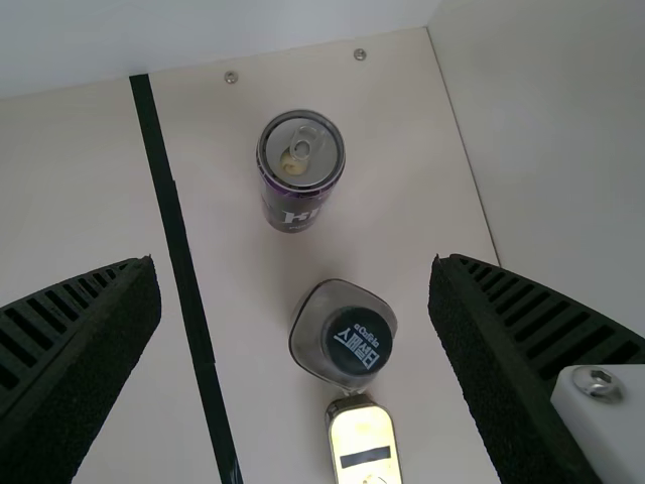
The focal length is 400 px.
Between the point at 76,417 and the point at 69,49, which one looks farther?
the point at 69,49

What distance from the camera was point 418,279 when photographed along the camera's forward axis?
15.75 inches

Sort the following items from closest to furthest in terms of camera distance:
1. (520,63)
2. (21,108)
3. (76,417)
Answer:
(76,417) → (520,63) → (21,108)

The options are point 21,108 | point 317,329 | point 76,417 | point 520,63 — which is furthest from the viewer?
point 21,108

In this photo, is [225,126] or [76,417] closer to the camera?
[76,417]

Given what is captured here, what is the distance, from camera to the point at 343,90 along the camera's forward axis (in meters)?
0.418

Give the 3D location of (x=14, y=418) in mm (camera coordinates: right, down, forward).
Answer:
(-48, 28, 62)

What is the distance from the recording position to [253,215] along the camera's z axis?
0.388 m

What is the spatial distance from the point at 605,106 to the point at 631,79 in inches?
0.88

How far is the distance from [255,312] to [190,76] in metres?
0.246

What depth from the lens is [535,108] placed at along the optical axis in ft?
1.046

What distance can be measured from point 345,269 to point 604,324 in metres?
0.318

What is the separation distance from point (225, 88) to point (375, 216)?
20.1 centimetres

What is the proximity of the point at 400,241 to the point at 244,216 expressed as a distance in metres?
0.158

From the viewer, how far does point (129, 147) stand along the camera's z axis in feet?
1.254

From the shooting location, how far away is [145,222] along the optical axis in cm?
37.5

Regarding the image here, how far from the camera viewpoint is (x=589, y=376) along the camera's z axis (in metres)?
0.062

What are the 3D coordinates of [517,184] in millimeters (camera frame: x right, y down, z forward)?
(178, -53, 361)

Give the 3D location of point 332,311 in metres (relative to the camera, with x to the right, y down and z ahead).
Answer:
(0.005, 0.042, 0.241)

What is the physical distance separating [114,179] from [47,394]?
0.357 meters

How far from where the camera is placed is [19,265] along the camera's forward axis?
0.356 metres

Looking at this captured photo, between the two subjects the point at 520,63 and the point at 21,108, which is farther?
the point at 21,108

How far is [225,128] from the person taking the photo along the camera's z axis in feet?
1.301
